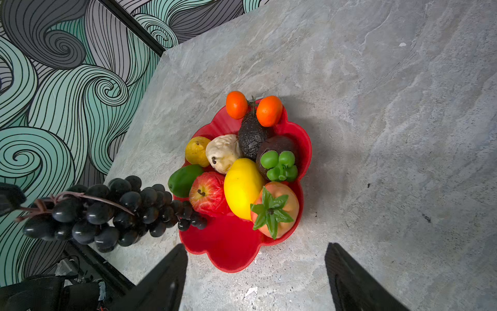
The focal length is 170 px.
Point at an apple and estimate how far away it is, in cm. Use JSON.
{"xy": [207, 199], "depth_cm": 26.5}
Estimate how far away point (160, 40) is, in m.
0.752
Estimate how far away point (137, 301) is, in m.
0.065
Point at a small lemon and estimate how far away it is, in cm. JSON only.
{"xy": [195, 157], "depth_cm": 32.0}
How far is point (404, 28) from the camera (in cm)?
28.7
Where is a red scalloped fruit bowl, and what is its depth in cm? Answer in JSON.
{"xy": [228, 240], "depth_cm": 26.7}
